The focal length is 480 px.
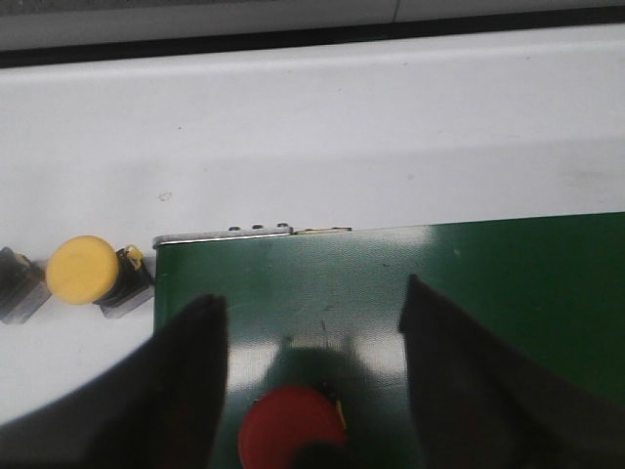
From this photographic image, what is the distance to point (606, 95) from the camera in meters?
0.368

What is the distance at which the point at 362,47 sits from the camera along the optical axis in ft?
1.264

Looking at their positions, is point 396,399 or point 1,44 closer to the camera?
point 396,399

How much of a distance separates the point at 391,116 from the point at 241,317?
19.5cm

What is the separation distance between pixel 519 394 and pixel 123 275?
25.9 centimetres

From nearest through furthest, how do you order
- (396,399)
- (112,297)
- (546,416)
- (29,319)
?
(546,416), (396,399), (112,297), (29,319)

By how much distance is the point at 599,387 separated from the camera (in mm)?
245

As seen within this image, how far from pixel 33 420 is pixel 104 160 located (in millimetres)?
321

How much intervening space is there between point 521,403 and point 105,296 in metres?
0.256

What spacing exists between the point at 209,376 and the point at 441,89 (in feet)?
1.067

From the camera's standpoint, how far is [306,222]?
34.1 centimetres

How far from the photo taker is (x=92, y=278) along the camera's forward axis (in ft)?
0.863

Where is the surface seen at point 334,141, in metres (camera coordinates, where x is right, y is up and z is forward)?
(0.016, 0.054, 0.361)

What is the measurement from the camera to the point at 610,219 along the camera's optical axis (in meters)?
0.268

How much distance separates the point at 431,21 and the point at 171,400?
1.218ft

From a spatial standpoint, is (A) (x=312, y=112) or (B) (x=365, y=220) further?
(A) (x=312, y=112)

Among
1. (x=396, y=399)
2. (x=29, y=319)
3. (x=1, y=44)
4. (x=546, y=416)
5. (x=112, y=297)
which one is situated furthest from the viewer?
(x=1, y=44)

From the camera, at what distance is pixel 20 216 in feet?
1.145

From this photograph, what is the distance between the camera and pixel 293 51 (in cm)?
38.6

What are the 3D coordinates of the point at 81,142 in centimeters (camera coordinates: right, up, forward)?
(-17.5, 5.3, 36.5)

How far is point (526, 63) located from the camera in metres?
0.378

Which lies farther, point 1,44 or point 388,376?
point 1,44

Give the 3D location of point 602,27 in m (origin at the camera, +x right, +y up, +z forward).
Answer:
(0.231, 0.148, 0.385)
